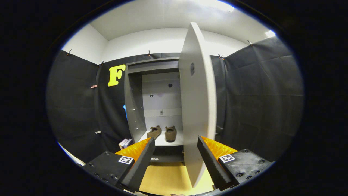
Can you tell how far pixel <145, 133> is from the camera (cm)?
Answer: 70.4 centimetres
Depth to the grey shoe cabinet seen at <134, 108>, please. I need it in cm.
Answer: 57.6 centimetres
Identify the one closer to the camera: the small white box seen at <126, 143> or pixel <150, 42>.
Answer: the small white box seen at <126, 143>
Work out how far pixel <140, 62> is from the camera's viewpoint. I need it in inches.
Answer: 18.7 inches
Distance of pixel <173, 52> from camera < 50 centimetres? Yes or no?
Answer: no
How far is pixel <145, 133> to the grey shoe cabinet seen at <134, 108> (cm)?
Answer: 29.1 centimetres
